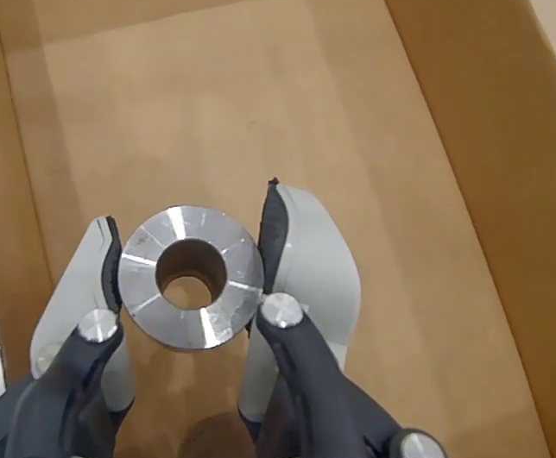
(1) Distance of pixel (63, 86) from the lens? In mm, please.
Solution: I'd say 179 millimetres.
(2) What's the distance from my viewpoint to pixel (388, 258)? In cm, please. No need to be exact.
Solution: That's 20 centimetres.
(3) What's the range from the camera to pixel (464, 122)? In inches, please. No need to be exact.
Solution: The camera is 8 inches from pixel (464, 122).
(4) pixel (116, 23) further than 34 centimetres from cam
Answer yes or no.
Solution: no
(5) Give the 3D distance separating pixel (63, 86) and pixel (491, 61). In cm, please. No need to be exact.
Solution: Best guess: 19 centimetres.
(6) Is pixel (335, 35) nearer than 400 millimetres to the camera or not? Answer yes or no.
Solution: yes
